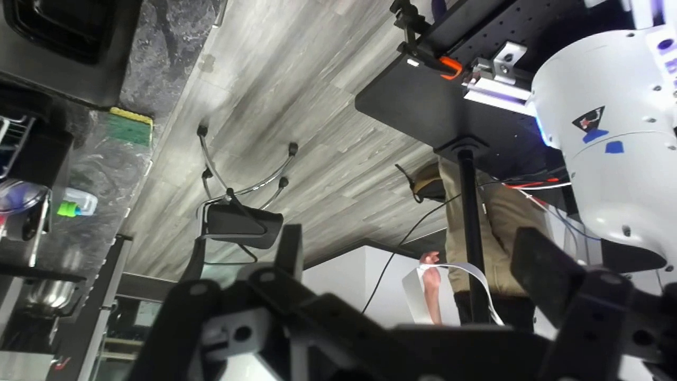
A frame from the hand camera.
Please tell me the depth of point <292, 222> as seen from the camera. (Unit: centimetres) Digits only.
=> 320.9
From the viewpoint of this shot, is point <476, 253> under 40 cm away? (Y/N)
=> N
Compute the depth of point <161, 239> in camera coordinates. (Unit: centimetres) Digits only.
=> 382.2
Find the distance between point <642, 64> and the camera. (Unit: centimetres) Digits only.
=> 45.7
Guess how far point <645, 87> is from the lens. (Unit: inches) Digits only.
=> 17.6
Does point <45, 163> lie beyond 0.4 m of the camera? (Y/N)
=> Y
